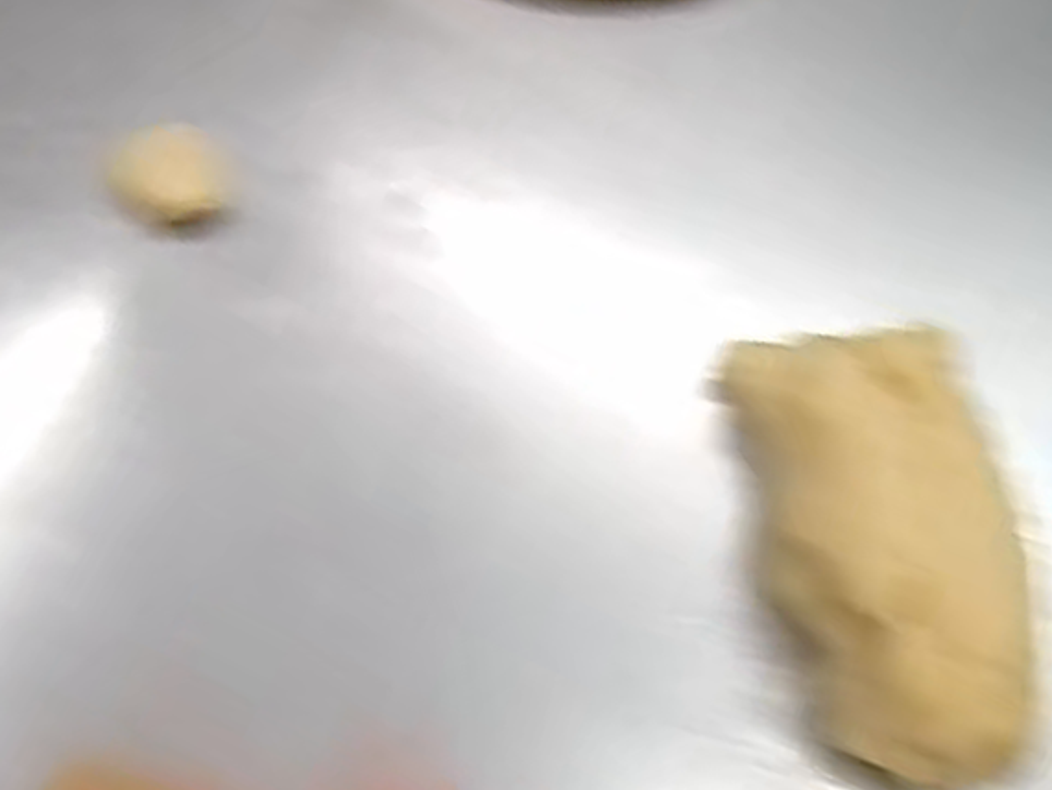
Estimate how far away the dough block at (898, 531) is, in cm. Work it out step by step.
Opposite edges: (840, 335), (941, 789)
True span ≈ 16.3 cm
Span in pixels = √((941 - 840)² + (789 - 335)²) = 465 px
Focal length ≈ 1370 px
Depth = focal length × true span / span in pixels = 1370 × 16.3 / 465 = 48.0 cm
